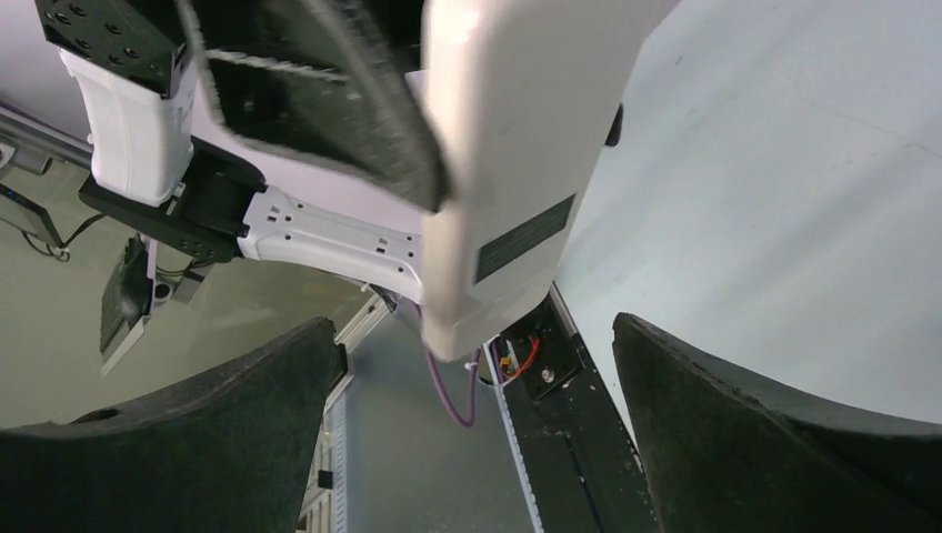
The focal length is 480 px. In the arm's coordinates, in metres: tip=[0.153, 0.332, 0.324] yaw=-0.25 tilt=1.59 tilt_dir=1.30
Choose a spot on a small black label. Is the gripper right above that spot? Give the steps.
Small black label: at (518, 241)
Spot straight below the gripper: (473, 323)
Offset right in the picture ~ 0.030 m
Offset up in the picture ~ 0.007 m
Picture right, in the arm's axes = (cos(yaw), sin(yaw)) = (cos(-0.25), sin(-0.25)) = (0.969, -0.247)
Picture up, in the arm's axes = (-sin(yaw), cos(yaw)) = (0.247, 0.969)
Move = offset right * picture right + offset up * picture up = 0.030 * (0.969, -0.247) + 0.007 * (0.247, 0.969) = (0.031, -0.001) m
Goal = tip + move = (0.153, 0.332) + (0.031, -0.001) = (0.184, 0.331) m
Length of the move = sqrt(0.031**2 + (-0.001)**2) = 0.031 m
Lined up (within 0.02 m)? 0.031 >= 0.02, so no
